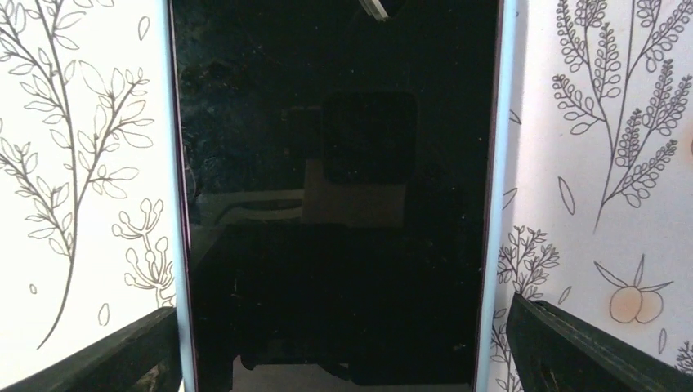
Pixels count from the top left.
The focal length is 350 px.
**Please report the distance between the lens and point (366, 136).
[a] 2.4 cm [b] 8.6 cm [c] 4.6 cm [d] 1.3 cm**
b

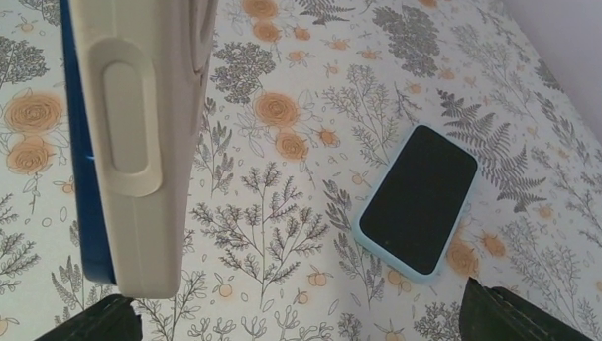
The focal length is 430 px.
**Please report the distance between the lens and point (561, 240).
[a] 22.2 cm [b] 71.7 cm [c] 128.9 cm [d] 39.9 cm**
d

